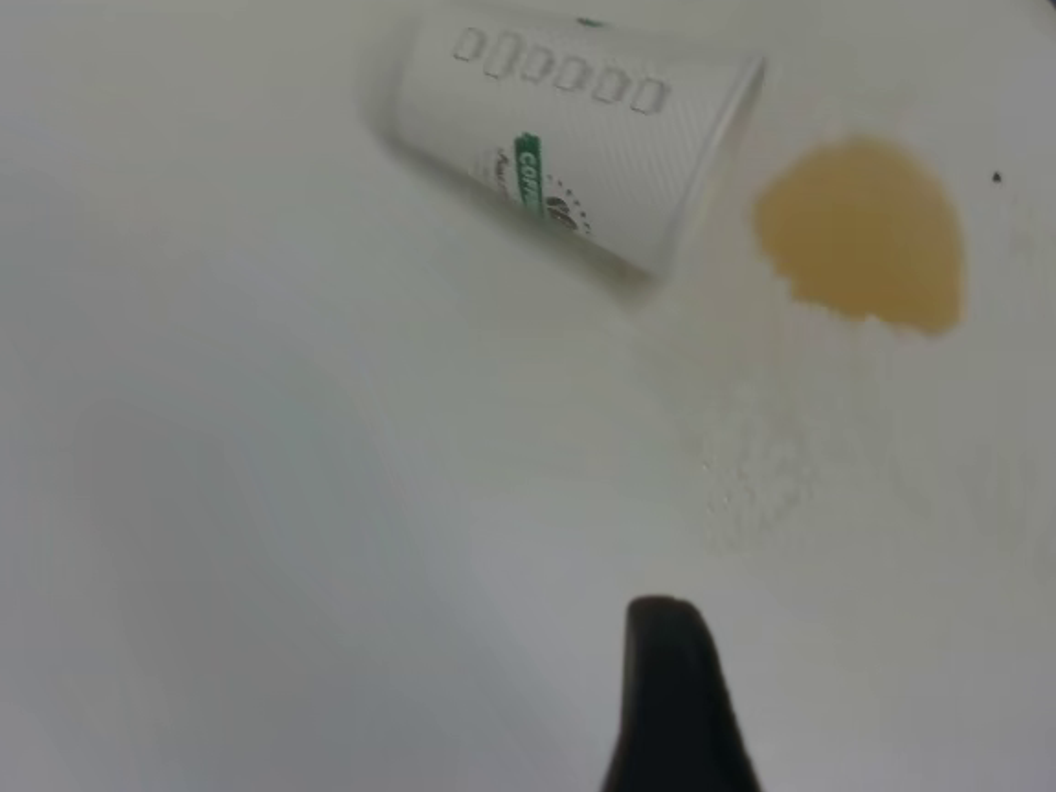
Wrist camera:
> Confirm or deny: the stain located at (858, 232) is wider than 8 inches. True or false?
false
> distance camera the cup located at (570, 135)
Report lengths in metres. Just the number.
0.404
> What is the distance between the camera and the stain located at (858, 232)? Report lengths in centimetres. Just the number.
47.8
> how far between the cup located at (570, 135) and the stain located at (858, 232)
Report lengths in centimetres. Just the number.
14.9
